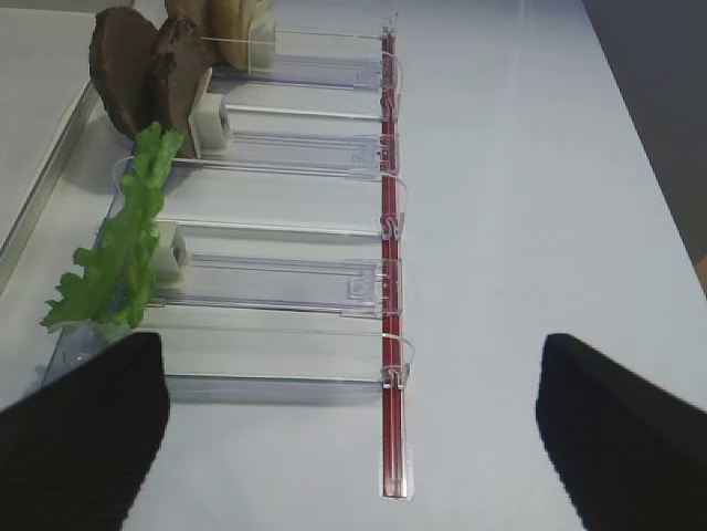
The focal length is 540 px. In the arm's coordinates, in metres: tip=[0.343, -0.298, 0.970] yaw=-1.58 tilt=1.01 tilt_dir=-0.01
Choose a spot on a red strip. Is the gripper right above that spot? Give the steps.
Red strip: pixel (389, 278)
Where the gripper would land: (350, 509)
Offset right in the image ≈ 0.023 m
Offset up in the image ≈ 0.132 m
Image right, in the arm's axes = (cos(yaw), sin(yaw)) = (cos(-1.58), sin(-1.58)) = (-0.009, -1.000)
Image up, in the arm's axes = (-sin(yaw), cos(yaw)) = (1.000, -0.009)
Move = offset right · image right + offset up · image up = 0.023 · (-0.009, -1.000) + 0.132 · (1.000, -0.009) = (0.132, -0.024) m
New position = tip + move = (0.343, -0.298) + (0.132, -0.024) = (0.475, -0.322) m
Distance to move = √(0.132² + (-0.024)²) = 0.134 m
Lined up (within 0.02 m)? 0.134 ≥ 0.02, so no
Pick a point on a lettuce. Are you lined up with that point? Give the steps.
Lettuce: pixel (123, 249)
Where the gripper would land: (350, 509)
Offset right in the image ≈ -0.101 m
Offset up in the image ≈ 0.087 m
Image right, in the arm's axes = (cos(yaw), sin(yaw)) = (cos(-1.58), sin(-1.58)) = (-0.009, -1.000)
Image up, in the arm's axes = (-sin(yaw), cos(yaw)) = (1.000, -0.009)
Move = offset right · image right + offset up · image up = -0.101 · (-0.009, -1.000) + 0.087 · (1.000, -0.009) = (0.088, 0.100) m
New position = tip + move = (0.343, -0.298) + (0.088, 0.100) = (0.431, -0.198) m
Distance to move = √(0.088² + 0.100²) = 0.133 m
Lined up (within 0.02 m)? 0.133 ≥ 0.02, so no
